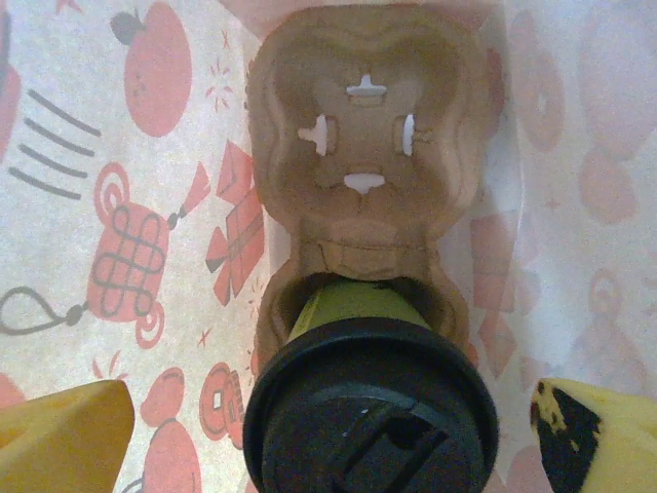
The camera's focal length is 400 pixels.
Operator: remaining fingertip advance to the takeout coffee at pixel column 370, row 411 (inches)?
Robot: 0.7 inches.
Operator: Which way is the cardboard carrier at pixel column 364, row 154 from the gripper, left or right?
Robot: Right.
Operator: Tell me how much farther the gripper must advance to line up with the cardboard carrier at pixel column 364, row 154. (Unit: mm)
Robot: 159 millimeters.
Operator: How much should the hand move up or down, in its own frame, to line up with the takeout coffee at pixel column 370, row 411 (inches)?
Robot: Down 0.9 inches.
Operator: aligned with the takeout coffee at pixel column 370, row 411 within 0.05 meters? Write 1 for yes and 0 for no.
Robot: 1
